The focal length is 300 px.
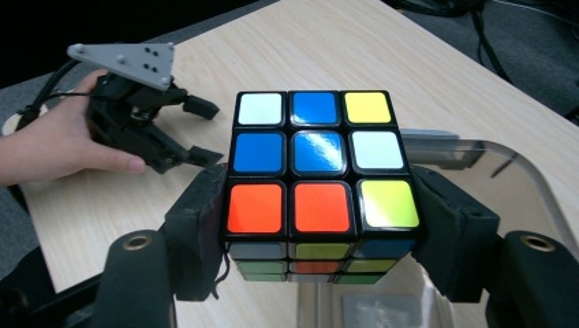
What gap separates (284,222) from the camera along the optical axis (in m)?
0.081

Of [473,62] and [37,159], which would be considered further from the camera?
[473,62]

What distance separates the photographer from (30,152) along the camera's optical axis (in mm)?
263

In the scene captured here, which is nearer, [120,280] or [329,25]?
[120,280]

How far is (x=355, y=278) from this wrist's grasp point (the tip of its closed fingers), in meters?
0.046

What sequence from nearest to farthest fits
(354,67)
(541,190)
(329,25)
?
(541,190) < (354,67) < (329,25)

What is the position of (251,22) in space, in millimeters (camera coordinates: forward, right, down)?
(495, -62, -236)

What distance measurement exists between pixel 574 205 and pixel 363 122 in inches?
14.91

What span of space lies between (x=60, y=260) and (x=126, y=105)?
17.1 centimetres

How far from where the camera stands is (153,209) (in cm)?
32.4

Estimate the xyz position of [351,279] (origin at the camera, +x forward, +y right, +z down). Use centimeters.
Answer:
(12.4, 2.6, 4.9)

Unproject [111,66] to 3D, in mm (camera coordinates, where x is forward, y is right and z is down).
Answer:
(223, -134, -74)

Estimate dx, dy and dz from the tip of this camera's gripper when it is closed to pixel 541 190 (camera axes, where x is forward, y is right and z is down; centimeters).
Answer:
(8.3, 15.9, 1.1)

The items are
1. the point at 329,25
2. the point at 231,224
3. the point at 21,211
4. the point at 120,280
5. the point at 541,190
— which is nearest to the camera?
the point at 120,280

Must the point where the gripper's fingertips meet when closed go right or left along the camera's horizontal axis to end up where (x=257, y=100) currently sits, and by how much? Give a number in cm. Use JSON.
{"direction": "left", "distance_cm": 2.0}

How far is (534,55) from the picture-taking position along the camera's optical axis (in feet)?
4.668

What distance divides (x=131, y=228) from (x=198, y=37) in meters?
0.316

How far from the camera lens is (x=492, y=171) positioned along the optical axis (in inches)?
8.68

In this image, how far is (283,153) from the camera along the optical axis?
0.304ft

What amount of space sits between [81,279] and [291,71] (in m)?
0.355

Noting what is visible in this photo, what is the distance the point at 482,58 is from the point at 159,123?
157.2 centimetres

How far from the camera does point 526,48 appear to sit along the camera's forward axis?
56.92 inches

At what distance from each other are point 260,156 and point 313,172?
1.7 cm

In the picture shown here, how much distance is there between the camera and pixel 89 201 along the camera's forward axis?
1.078 feet

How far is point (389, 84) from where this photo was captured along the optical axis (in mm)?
424

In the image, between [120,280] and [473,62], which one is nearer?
[120,280]

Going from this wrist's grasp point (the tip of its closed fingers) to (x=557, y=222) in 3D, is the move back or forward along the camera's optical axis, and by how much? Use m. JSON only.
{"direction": "forward", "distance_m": 0.071}
